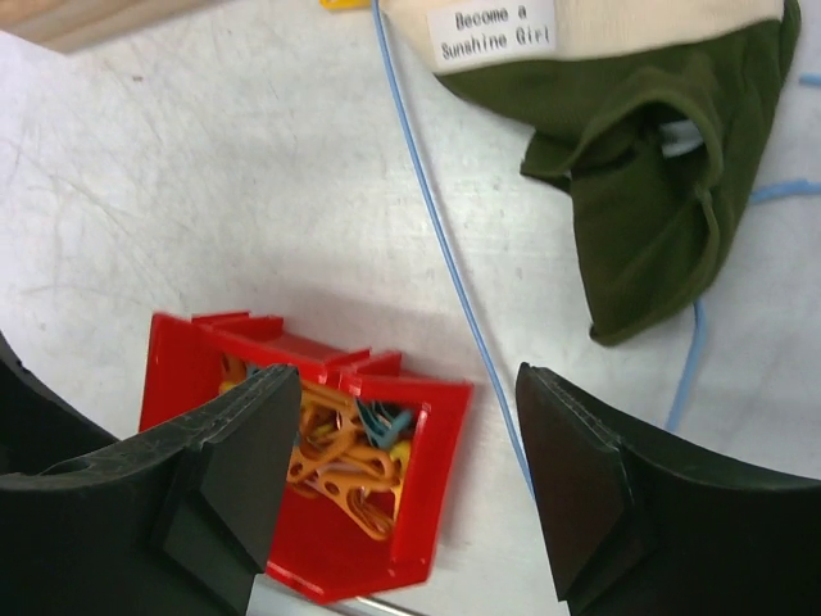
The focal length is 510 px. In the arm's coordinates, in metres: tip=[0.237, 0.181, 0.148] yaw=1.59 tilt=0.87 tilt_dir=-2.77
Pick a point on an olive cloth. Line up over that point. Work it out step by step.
Olive cloth: at (657, 212)
Spot straight below the gripper: (501, 322)
Offset right in the picture ≈ 0.076 m
Offset up in the picture ≈ 0.056 m
Picture right, in the arm's axes = (cos(yaw), sin(yaw)) = (cos(1.59), sin(1.59)) = (-0.019, 1.000)
Picture up, in the arm's axes = (-sin(yaw), cos(yaw)) = (-1.000, -0.019)
Move = offset right × picture right + offset up × picture up = 0.076 × (-0.019, 1.000) + 0.056 × (-1.000, -0.019) = (-0.057, 0.075) m
Goal = tip + move = (0.237, 0.181) + (-0.057, 0.075) = (0.180, 0.256) m
Length of the move = √((-0.057)² + 0.075²) = 0.094 m
Lined up before moving (within 0.02 m)? 0.094 ≥ 0.02, so no
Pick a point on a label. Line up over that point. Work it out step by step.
Label: at (485, 31)
Spot straight below the gripper: (501, 322)
Offset right in the picture ≈ -0.002 m
Offset up in the picture ≈ 0.146 m
Picture right, in the arm's axes = (cos(yaw), sin(yaw)) = (cos(1.59), sin(1.59)) = (-0.019, 1.000)
Picture up, in the arm's axes = (-sin(yaw), cos(yaw)) = (-1.000, -0.019)
Move = offset right × picture right + offset up × picture up = -0.002 × (-0.019, 1.000) + 0.146 × (-1.000, -0.019) = (-0.146, -0.005) m
Goal = tip + move = (0.237, 0.181) + (-0.146, -0.005) = (0.091, 0.176) m
Length of the move = √((-0.146)² + (-0.005)²) = 0.146 m
Lined up before moving (within 0.02 m)? 0.146 ≥ 0.02, so no
